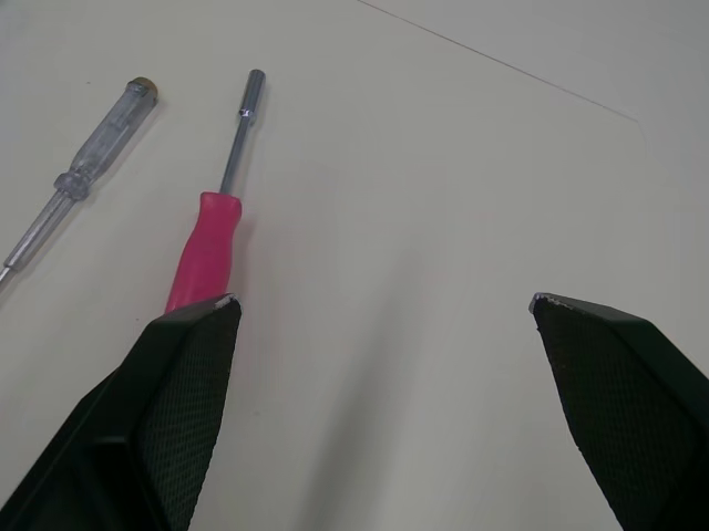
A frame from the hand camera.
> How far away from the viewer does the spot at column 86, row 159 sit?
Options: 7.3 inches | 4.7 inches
7.3 inches
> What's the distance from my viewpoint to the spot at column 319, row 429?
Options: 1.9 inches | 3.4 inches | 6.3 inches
6.3 inches
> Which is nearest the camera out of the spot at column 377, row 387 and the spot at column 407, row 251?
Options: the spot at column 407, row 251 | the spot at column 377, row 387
the spot at column 377, row 387
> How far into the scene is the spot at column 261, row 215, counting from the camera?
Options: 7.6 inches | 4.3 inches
7.6 inches
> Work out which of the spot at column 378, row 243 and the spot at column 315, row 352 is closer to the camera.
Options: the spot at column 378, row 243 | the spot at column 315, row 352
the spot at column 315, row 352
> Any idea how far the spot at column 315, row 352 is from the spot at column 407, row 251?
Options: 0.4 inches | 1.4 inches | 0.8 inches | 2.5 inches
2.5 inches
